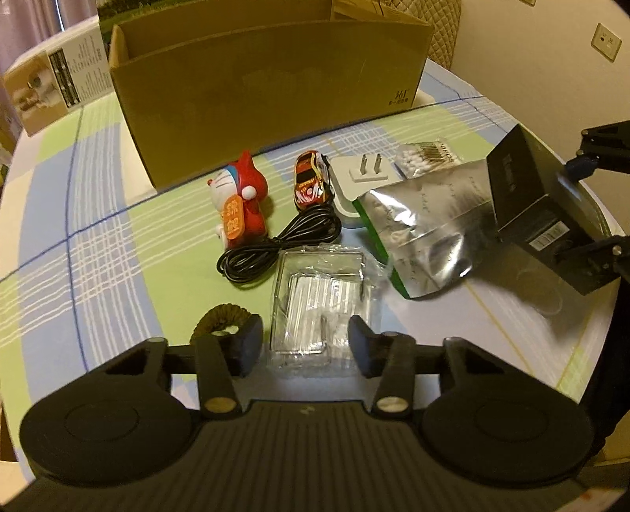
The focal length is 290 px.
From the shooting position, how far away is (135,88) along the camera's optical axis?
16.1 cm

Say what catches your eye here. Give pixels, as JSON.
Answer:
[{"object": "clear plastic packet", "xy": [320, 300]}]

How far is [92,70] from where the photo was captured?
0.30 meters

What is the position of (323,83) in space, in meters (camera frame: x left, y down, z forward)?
(-0.016, -0.159, 0.251)

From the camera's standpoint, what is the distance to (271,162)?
0.28 metres

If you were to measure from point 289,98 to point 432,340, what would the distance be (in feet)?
0.78

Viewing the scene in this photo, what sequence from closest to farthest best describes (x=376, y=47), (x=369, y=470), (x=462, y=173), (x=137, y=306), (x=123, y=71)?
(x=369, y=470), (x=123, y=71), (x=137, y=306), (x=462, y=173), (x=376, y=47)

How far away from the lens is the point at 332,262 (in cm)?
18.8

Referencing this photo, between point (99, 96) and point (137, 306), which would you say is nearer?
point (137, 306)

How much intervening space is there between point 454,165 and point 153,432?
0.32 m

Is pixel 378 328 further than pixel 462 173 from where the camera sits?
No

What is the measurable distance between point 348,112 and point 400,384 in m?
0.30

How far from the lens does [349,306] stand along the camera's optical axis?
0.583 feet

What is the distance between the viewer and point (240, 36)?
171mm

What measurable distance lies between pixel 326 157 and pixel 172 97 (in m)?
0.14

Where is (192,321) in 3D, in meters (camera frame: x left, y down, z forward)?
(0.080, 0.050, 0.190)

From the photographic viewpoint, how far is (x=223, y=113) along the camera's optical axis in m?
0.22

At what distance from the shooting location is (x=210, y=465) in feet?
0.13
